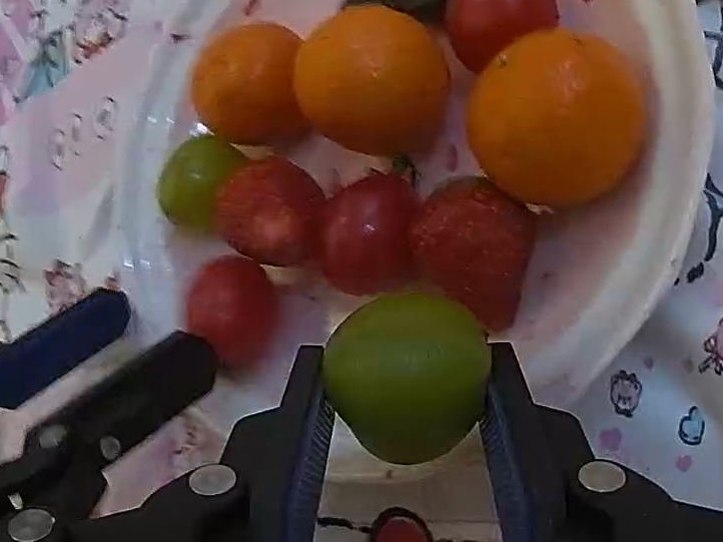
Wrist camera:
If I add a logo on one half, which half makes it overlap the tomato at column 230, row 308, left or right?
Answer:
Left
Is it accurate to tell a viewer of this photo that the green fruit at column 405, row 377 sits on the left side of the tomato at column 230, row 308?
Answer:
No
